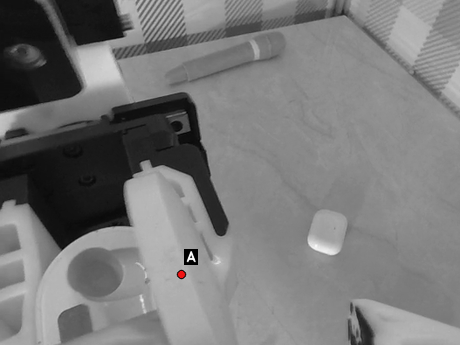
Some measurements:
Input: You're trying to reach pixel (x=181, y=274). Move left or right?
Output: left
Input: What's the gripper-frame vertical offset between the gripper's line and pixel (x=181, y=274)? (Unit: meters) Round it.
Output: 0.03 m up
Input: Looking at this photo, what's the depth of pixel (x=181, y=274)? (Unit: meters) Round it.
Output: 0.06 m
